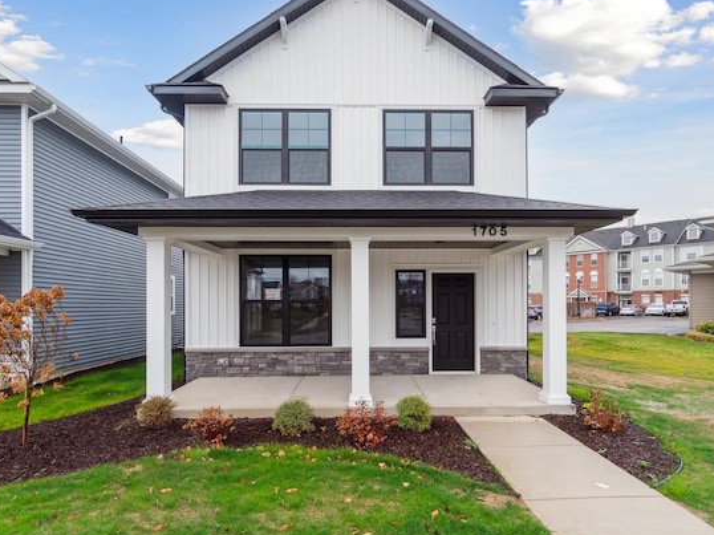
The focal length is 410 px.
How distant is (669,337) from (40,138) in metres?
24.6

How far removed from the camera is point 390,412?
6.14 meters

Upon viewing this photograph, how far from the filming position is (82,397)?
7.92 meters

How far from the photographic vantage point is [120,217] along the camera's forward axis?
607 centimetres

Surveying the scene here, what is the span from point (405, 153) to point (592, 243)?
171ft

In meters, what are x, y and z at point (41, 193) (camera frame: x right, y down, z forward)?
(-7.25, -1.70, 9.57)

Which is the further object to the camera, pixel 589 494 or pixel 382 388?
pixel 382 388

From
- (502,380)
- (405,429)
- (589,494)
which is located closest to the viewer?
(589,494)

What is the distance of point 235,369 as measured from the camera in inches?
335

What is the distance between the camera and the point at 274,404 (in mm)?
6486

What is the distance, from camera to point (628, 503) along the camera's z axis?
146 inches

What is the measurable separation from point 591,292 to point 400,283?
52219 millimetres

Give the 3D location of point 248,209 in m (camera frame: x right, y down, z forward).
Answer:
(-1.59, -0.85, 6.05)

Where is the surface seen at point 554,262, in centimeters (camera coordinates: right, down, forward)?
(320, -8, 656)

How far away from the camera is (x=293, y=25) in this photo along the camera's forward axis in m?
8.77

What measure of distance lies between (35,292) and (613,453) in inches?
301

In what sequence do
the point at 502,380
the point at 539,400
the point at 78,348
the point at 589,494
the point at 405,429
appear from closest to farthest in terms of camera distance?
1. the point at 589,494
2. the point at 405,429
3. the point at 539,400
4. the point at 502,380
5. the point at 78,348

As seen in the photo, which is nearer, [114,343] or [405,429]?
[405,429]

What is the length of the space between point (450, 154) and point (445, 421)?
5499mm

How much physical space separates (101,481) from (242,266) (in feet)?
16.4

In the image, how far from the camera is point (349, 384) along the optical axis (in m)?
7.73

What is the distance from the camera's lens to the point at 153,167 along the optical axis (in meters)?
13.5

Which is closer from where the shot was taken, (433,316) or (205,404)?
(205,404)
